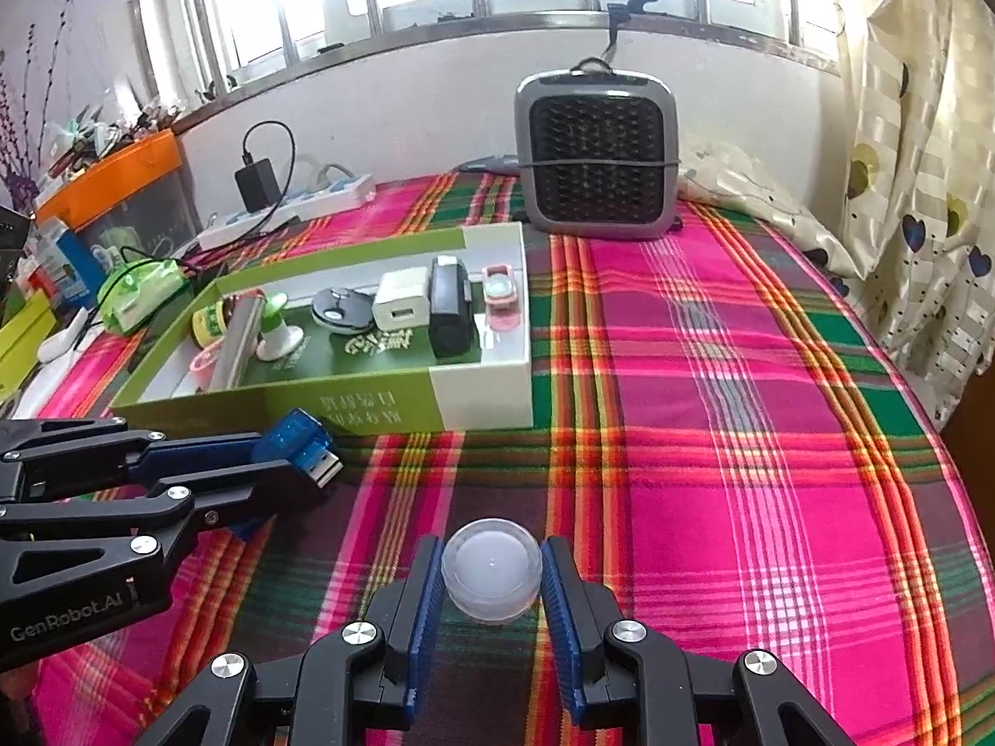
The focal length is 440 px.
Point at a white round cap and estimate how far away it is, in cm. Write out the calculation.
Position in the image: (492, 579)
Opposite edges: (491, 518), (491, 623)
Size in the image = 623 - 518 = 105 px
Physical size ~ 2.9 cm
Depth = focal length * physical size / size in the image = 440 * 2.9 / 105 = 12.2 cm
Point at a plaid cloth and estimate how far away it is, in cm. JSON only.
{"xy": [742, 459], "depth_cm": 15.7}
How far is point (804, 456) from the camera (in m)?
0.15
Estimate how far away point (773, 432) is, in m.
0.16
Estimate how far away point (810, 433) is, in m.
0.16
